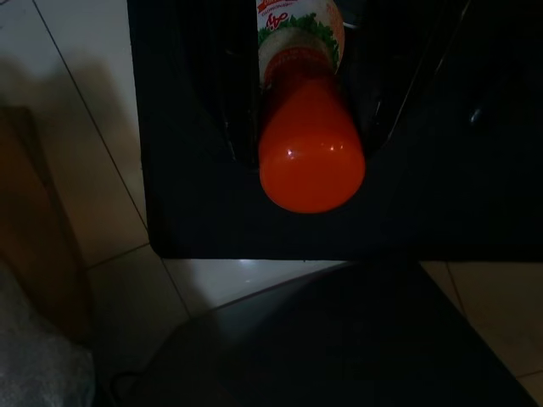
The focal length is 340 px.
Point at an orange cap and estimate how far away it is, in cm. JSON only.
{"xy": [310, 148], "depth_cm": 6.9}
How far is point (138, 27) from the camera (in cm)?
66.1
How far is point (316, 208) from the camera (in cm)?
8.5
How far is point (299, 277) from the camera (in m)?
0.749
